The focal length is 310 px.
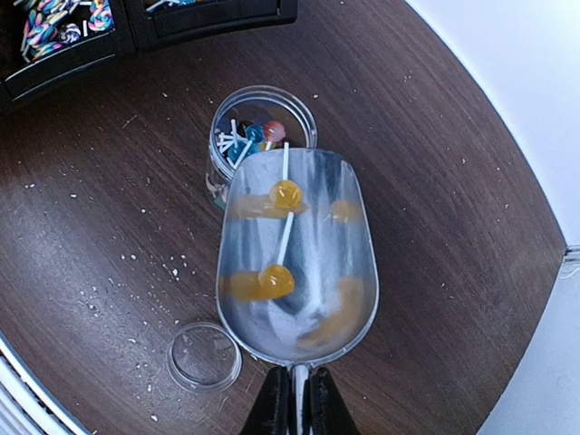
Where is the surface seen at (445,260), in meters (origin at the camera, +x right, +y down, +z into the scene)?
(0.184, 0.055, 0.342)

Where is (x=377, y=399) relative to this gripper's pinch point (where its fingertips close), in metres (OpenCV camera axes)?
(0.090, 0.149, 0.199)

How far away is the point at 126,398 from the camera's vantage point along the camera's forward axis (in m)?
0.22

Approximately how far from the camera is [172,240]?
256mm

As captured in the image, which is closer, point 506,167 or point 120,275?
point 120,275

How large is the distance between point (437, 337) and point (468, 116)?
319mm

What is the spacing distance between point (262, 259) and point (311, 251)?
0.066ft

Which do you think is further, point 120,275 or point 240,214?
point 120,275

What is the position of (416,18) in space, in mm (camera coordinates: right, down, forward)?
(199, -321, 404)

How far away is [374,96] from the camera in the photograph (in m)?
0.34

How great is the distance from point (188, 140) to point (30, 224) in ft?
0.58

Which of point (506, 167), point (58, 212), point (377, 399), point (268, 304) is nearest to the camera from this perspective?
point (268, 304)

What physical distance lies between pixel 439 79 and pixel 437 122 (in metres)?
0.08

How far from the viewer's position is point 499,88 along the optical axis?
1.361ft

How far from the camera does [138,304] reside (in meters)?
0.24

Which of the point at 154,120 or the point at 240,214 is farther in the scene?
the point at 154,120

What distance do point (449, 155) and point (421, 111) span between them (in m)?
0.07

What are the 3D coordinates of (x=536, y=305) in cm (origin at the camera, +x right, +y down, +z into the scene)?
(41.7, 15.6, 39.9)

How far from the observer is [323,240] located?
0.13 meters

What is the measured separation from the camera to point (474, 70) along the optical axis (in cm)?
42.5

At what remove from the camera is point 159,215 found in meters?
0.26

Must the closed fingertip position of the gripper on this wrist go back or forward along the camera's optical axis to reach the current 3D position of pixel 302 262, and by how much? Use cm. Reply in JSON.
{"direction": "forward", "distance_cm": 3.1}

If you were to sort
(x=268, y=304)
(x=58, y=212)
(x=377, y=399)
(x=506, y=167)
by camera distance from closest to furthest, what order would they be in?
(x=268, y=304) < (x=58, y=212) < (x=377, y=399) < (x=506, y=167)

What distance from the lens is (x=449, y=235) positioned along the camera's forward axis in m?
0.35

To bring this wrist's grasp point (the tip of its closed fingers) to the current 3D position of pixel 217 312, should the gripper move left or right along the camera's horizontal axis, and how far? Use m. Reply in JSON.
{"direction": "left", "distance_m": 0.070}

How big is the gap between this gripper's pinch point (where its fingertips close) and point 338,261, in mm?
49

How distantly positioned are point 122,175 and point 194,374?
0.19m
